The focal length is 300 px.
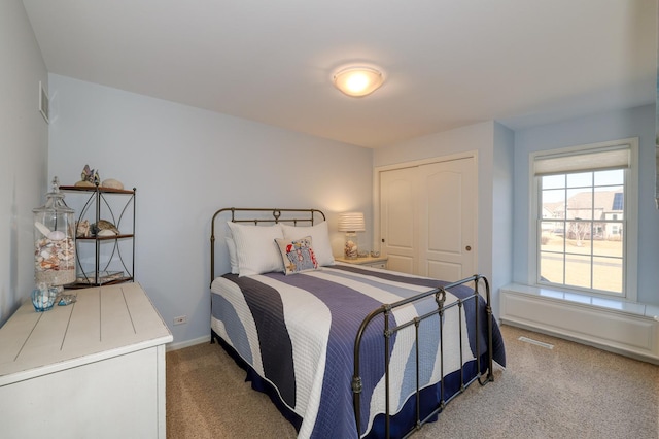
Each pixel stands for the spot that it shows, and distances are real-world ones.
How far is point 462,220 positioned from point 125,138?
3652mm

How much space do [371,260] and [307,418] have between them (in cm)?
271

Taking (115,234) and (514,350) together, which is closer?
(115,234)

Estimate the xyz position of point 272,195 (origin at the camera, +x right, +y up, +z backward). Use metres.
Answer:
(-0.68, 0.29, -3.55)

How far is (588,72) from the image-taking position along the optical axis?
2273mm

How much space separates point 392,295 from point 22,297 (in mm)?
2153

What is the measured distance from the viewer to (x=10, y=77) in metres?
1.40

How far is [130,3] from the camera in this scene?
1561mm

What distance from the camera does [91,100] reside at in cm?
246

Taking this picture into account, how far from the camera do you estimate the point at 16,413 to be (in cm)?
90

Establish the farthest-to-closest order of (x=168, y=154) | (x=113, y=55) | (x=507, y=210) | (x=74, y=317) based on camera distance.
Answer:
(x=507, y=210) > (x=168, y=154) > (x=113, y=55) > (x=74, y=317)

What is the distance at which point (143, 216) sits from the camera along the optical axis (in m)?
2.70

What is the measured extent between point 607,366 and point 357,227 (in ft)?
9.08

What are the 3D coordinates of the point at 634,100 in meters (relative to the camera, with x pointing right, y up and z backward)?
(2.85, 1.11, -2.78)

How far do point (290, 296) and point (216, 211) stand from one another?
152cm

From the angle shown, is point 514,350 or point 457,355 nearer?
point 457,355

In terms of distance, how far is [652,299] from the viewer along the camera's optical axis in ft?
9.53

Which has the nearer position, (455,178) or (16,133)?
(16,133)

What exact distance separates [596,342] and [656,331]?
0.46 meters

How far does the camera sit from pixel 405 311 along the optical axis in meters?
1.79

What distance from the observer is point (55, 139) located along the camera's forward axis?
2.32 meters

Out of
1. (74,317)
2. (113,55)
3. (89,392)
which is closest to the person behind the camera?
(89,392)

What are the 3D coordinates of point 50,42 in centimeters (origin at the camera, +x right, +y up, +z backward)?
(-180, 114, -192)
